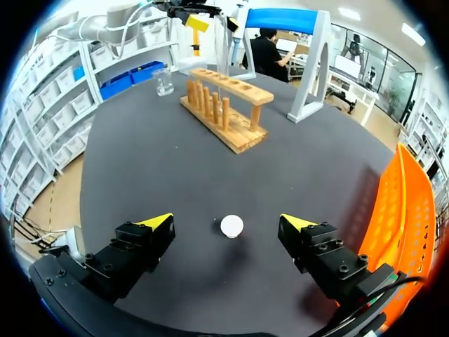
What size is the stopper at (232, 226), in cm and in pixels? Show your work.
True span ≈ 2.3 cm
Edge pixels: (223, 217), (240, 234)
Apparent span = √((240 - 223)² + (234 - 217)²) = 24 px
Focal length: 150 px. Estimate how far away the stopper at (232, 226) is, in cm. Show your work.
Distance = focal length · true span / apparent span = 150 · 2.3 / 24 = 14.4 cm
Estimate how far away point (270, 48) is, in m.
1.216
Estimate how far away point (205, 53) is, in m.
2.032
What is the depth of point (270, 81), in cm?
47.1
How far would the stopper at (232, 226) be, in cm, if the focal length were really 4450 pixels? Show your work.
Distance = focal length · true span / apparent span = 4450 · 2.3 / 24 = 426.5 cm
